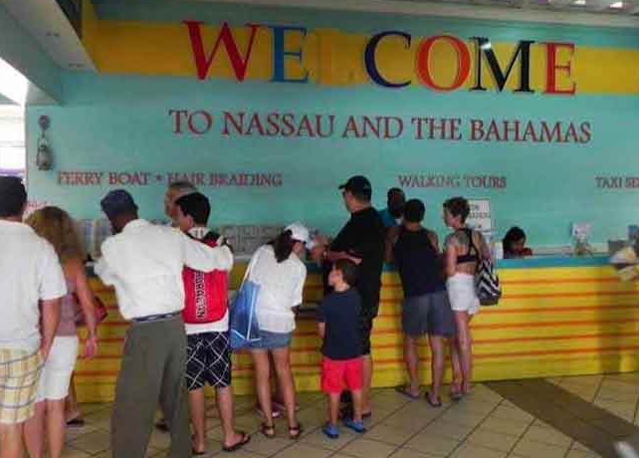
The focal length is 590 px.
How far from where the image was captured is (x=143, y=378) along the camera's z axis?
112 inches

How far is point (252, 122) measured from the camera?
5954 millimetres

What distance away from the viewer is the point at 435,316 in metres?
4.28

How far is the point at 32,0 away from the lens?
3.35m

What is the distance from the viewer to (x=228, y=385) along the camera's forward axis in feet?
11.2

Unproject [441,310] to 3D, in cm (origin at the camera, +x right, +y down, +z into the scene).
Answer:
(88, 59, 428)

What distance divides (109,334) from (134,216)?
169 centimetres

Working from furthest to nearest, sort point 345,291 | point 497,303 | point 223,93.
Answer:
point 223,93 > point 497,303 > point 345,291

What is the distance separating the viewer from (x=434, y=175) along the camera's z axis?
6.42 meters

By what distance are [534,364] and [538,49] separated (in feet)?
11.9

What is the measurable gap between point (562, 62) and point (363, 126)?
8.19ft

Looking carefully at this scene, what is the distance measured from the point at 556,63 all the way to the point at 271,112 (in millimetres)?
3343

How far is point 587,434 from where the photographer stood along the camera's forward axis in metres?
3.82

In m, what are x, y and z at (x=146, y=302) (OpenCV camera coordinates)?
(-0.83, 0.35, 2.81)

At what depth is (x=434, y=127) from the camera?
252 inches

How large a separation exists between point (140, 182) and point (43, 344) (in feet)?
10.7

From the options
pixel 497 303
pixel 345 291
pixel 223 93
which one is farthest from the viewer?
pixel 223 93

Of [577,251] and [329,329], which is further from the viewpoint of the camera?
[577,251]

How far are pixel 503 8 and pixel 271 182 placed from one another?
124 inches

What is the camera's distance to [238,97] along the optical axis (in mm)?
5915

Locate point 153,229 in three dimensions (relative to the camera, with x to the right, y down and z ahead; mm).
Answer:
(-817, 2, 2870)

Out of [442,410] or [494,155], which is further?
[494,155]

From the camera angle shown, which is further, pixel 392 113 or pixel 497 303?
pixel 392 113
